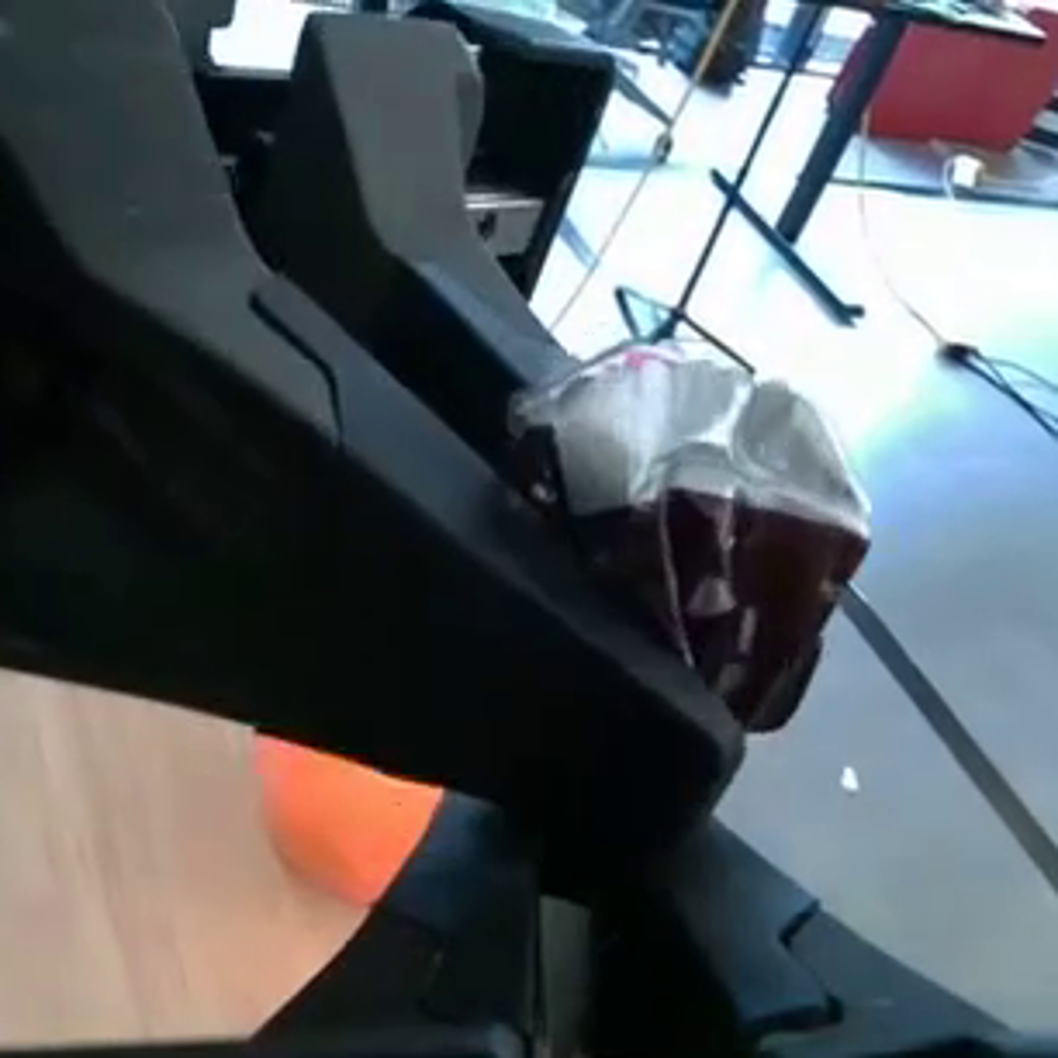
Question: Before the grasp: does the dark-red-and-silver wrapped candy at <707, 520> fit within a 50 mm grip aperture?
Answer: Yes.

Question: What depth does the camera see the dark-red-and-silver wrapped candy at <707, 520> at, in millimetres? Roughly is fine.
Answer: 86

